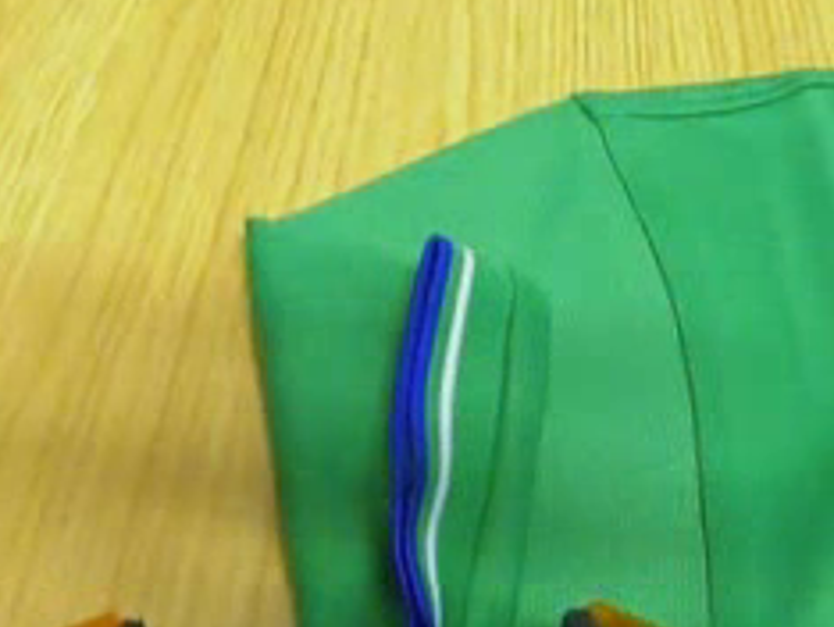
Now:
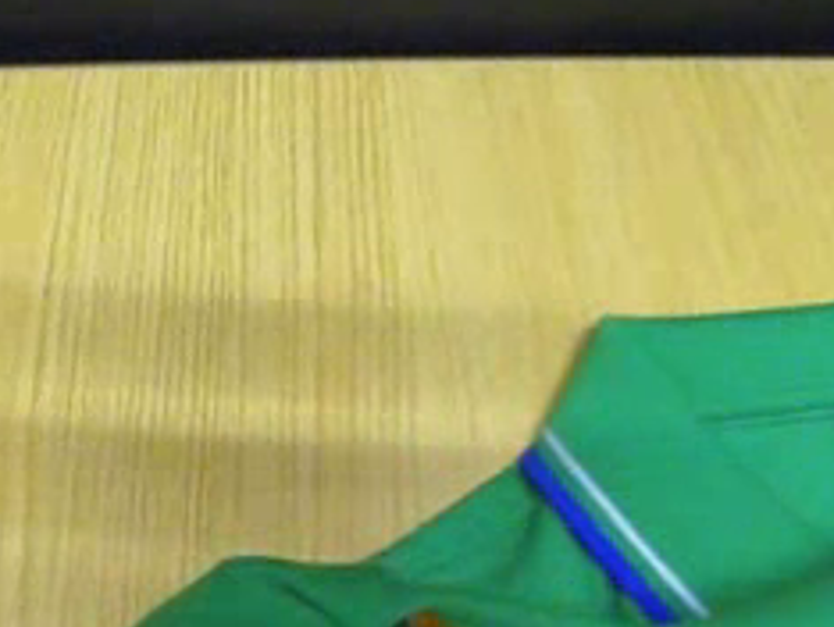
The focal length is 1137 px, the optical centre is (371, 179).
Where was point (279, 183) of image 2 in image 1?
out of view
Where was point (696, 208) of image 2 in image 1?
out of view
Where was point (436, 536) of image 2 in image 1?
out of view
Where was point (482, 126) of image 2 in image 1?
out of view
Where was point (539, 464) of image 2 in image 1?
out of view
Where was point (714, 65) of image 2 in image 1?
out of view
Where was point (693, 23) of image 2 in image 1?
out of view
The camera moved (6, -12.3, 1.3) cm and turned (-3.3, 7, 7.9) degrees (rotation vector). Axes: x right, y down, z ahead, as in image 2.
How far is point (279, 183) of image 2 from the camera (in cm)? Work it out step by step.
Match in image 1: out of view, so can't triangulate
Estimated depth ≈ 30.3 cm
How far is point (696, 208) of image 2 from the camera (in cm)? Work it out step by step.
Match in image 1: out of view, so can't triangulate
Estimated depth ≈ 30.4 cm
